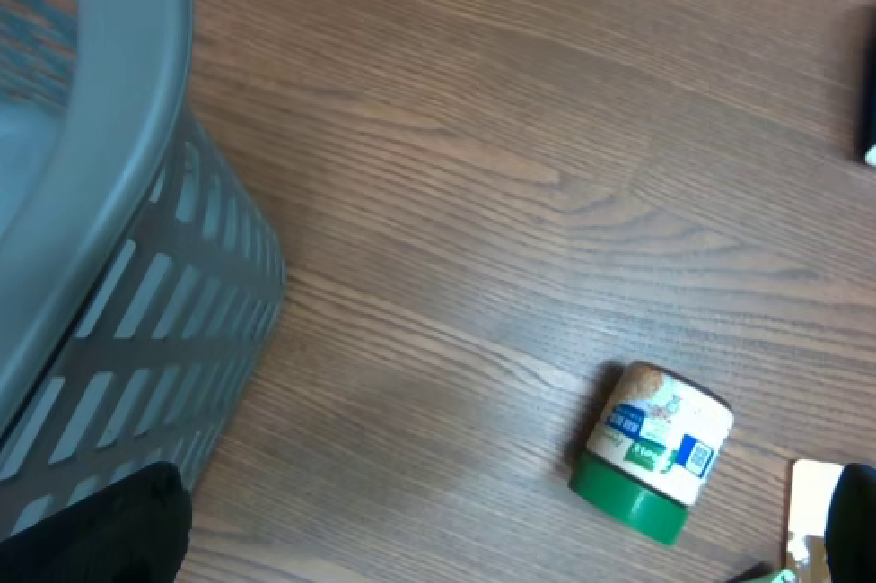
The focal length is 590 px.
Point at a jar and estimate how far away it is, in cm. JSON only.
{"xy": [648, 456], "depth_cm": 30.7}
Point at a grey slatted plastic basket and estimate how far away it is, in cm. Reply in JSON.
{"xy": [94, 264], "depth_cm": 9.9}
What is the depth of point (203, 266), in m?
0.197
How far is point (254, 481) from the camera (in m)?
0.357
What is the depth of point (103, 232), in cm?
9.8
